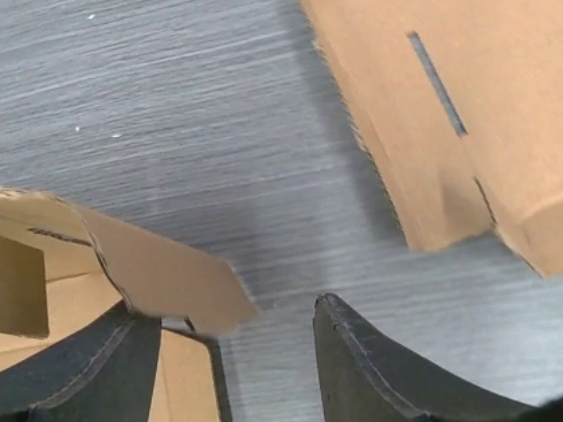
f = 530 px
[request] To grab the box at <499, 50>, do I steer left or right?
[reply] right
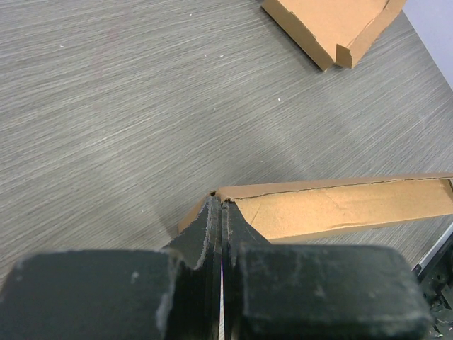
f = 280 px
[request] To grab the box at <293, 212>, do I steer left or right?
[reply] right
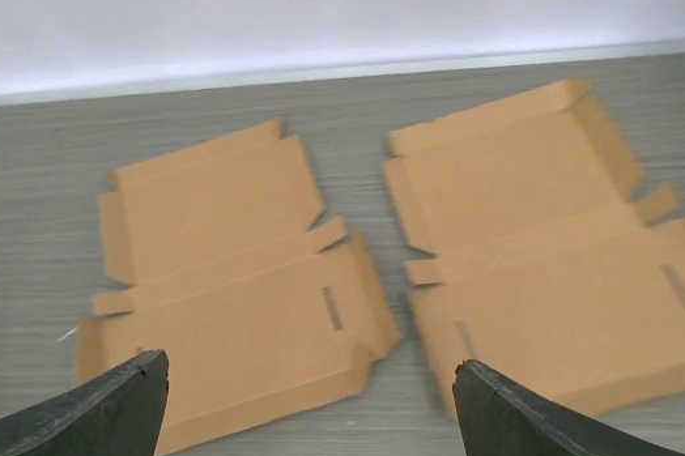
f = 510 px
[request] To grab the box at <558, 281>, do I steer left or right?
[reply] right
